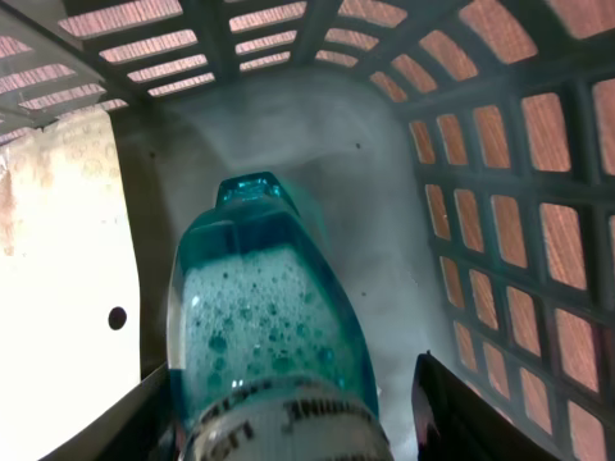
Is the white plastic bag seen at x=22, y=282 left or right of the robot hand?
=> Left
How far in the gripper's pointing direction does the white plastic bag seen at x=22, y=282 lie beyond the fingertips, in centimeters?
=> 5.1 cm
